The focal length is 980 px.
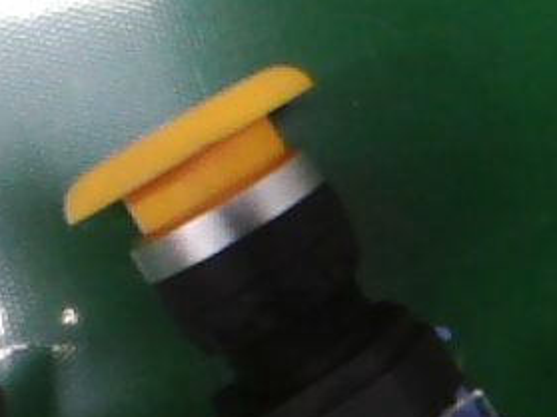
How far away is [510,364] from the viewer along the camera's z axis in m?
0.16

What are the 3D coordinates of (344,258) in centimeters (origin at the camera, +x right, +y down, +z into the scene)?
(0.9, 0.7, 13.6)

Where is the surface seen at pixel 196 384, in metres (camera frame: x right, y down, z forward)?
(-0.013, 0.028, 0.155)

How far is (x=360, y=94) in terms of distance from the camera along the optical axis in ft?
0.52

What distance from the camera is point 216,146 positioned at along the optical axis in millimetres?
135

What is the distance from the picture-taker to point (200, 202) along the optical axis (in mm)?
133

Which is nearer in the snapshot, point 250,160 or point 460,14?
point 250,160

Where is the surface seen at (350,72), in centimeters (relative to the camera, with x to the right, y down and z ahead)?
(1.2, -2.2, 15.9)

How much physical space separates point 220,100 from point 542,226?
0.06m

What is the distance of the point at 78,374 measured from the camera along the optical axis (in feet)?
0.50

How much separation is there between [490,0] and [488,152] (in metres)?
0.03

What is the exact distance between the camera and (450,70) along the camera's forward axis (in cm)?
16.0

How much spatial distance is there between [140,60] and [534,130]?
0.214ft

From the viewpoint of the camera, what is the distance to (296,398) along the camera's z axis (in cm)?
12.5

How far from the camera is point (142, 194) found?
0.445 ft

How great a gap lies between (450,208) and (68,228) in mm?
61

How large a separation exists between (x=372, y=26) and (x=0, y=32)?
0.190 feet

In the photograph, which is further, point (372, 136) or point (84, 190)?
point (372, 136)

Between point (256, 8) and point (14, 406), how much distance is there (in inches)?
2.85

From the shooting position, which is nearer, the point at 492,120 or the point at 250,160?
the point at 250,160

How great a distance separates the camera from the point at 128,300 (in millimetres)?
154
